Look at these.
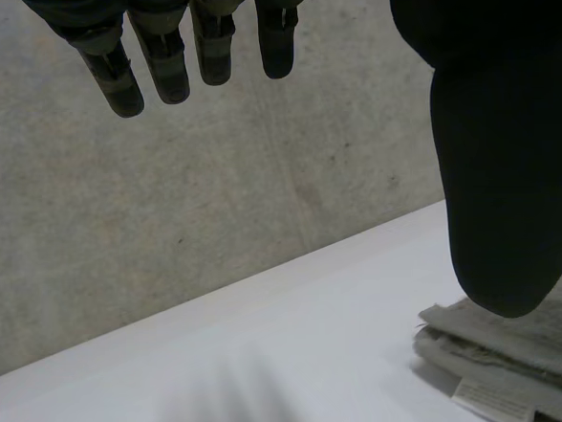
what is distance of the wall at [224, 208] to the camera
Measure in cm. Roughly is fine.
64 centimetres
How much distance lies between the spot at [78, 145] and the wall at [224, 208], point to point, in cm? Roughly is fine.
24 centimetres
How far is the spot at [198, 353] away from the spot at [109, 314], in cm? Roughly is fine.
26 centimetres
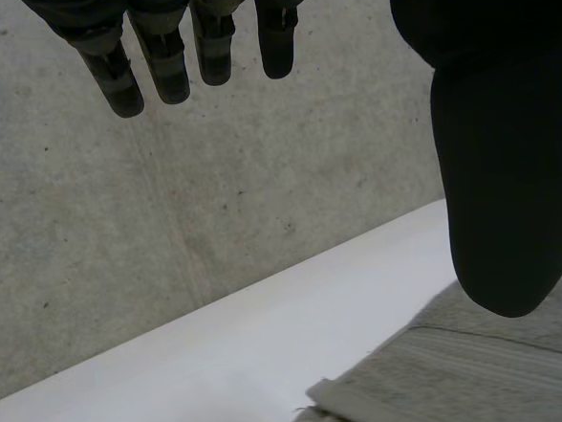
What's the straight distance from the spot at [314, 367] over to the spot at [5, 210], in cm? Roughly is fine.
48 centimetres
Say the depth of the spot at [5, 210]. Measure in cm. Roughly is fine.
53 centimetres
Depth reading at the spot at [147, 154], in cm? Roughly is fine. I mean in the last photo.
63 centimetres
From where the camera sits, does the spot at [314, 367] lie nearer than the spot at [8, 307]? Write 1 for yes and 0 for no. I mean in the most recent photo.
1
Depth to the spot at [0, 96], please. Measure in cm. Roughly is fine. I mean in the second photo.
54 centimetres
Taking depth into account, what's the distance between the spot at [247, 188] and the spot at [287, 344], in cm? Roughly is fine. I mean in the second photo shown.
36 centimetres
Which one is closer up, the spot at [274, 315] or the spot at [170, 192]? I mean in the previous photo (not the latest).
The spot at [274, 315]
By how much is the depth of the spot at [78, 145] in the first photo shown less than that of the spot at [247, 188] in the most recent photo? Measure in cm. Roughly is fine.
12 centimetres
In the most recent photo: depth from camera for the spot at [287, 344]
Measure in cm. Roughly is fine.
40 centimetres
